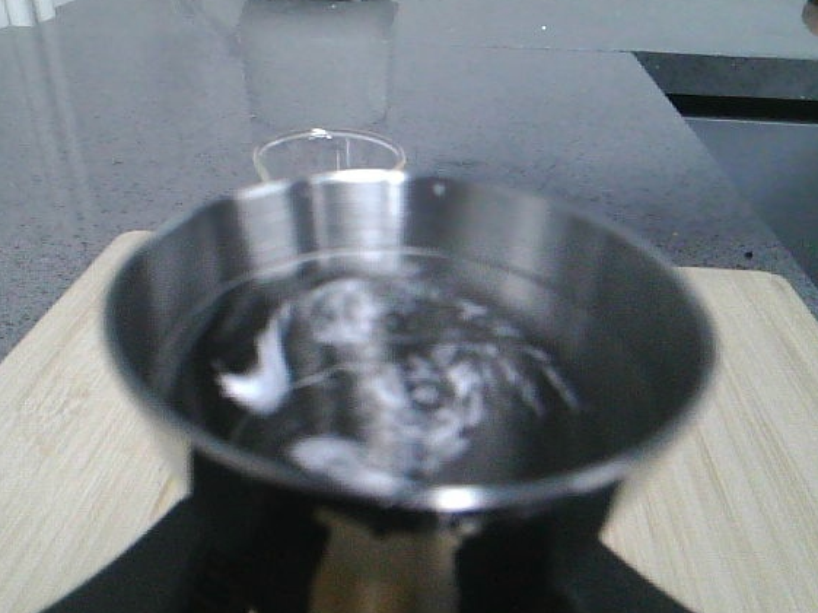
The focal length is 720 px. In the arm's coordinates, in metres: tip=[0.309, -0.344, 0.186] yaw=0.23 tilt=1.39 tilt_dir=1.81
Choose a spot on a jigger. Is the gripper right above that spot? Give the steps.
Jigger: at (422, 575)
Where the gripper would land: (367, 492)
Offset right in the image ≈ 0.005 m
Offset up in the image ≈ -0.038 m
Image right, in the arm's axes = (cos(yaw), sin(yaw)) = (cos(0.23), sin(0.23)) = (0.974, 0.228)
Image up, in the arm's axes = (-sin(yaw), cos(yaw)) = (-0.228, 0.974)
Move = offset right × image right + offset up × image up = 0.005 × (0.974, 0.228) + (-0.038) × (-0.228, 0.974) = (0.014, -0.036) m
Target = tip + move = (0.309, -0.344) + (0.014, -0.036) = (0.323, -0.380) m
Length of the move = √(0.014² + (-0.036)²) = 0.039 m
Lined up (within 0.02 m)? 0.039 ≥ 0.02, so no
